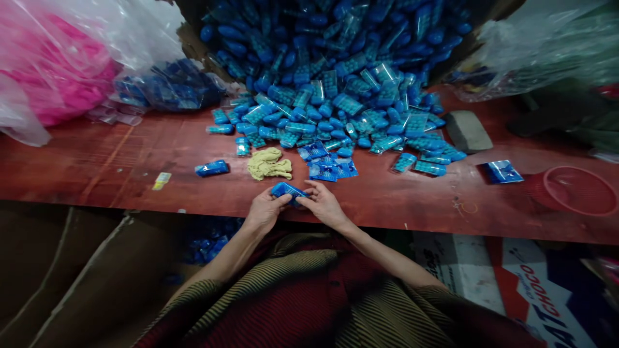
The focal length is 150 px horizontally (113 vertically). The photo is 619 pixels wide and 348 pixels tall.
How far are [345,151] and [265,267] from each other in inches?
13.86

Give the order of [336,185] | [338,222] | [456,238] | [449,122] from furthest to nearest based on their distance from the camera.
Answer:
1. [456,238]
2. [449,122]
3. [336,185]
4. [338,222]

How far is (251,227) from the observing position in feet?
0.812

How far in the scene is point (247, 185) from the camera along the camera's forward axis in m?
0.372

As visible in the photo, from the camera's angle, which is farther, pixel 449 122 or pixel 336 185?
pixel 449 122

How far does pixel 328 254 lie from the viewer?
0.934ft

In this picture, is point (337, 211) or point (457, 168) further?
point (457, 168)

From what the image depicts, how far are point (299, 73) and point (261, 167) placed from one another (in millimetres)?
306

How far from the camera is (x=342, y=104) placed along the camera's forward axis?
36.7 cm

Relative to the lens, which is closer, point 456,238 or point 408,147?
point 408,147

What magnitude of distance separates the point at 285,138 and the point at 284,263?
13.37 inches

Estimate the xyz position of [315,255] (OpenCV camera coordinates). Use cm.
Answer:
(1.9, 19.6, 28.0)

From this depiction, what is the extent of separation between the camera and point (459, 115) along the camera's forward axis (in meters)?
0.396

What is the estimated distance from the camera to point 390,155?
0.399 meters

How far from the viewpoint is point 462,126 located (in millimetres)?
386

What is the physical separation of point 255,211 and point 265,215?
0.077 feet

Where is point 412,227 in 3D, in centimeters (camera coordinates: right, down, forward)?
(23.7, 15.5, 33.7)

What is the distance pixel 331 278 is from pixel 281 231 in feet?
0.704

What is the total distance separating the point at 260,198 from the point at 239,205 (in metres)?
0.101

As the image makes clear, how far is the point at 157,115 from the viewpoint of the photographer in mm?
471

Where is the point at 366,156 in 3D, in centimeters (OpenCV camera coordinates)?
(16.1, -6.1, 39.7)

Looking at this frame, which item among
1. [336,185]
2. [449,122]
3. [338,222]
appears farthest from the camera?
[449,122]

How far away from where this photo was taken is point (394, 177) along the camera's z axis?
378 mm
